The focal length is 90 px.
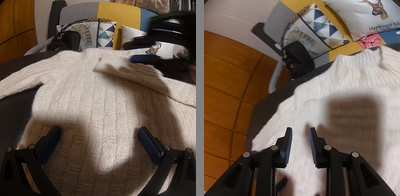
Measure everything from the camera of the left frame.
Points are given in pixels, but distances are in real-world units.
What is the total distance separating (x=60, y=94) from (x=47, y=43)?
71.4 cm

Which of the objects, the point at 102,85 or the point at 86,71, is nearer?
the point at 102,85

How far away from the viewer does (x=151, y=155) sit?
0.070 metres

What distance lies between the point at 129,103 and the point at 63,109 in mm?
96

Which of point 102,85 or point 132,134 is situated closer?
point 132,134

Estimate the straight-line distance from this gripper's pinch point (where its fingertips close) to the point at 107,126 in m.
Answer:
0.024

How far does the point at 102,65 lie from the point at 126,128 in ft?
0.479

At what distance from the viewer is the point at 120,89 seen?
0.500 feet

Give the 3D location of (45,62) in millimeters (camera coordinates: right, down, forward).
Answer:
(-137, -94, 203)

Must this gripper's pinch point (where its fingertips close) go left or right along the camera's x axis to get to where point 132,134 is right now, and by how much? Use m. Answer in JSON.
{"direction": "right", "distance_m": 0.041}

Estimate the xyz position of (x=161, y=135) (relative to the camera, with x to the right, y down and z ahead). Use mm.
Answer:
(88, 51, 98)

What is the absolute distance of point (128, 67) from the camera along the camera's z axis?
197mm

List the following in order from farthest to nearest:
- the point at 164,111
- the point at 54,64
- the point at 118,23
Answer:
the point at 118,23, the point at 54,64, the point at 164,111

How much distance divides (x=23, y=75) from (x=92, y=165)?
9.82 inches

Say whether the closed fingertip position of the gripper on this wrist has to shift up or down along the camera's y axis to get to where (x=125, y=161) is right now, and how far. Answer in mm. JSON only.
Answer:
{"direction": "down", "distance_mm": 28}

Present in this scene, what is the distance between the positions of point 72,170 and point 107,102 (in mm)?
99

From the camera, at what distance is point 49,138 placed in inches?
2.96

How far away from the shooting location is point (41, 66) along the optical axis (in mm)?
190

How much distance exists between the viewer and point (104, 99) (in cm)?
13.6

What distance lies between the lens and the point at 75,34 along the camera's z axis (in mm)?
503

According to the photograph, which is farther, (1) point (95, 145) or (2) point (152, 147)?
(1) point (95, 145)

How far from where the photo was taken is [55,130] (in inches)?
3.49

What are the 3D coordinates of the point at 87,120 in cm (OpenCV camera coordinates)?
(-1.3, 2.7, 11.2)

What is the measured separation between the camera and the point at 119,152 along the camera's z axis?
0.086m

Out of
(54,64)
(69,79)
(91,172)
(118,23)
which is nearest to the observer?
(91,172)

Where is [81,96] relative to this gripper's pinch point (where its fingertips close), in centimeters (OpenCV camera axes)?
(-2.5, -4.1, 0.7)

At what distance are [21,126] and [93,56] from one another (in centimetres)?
22.1
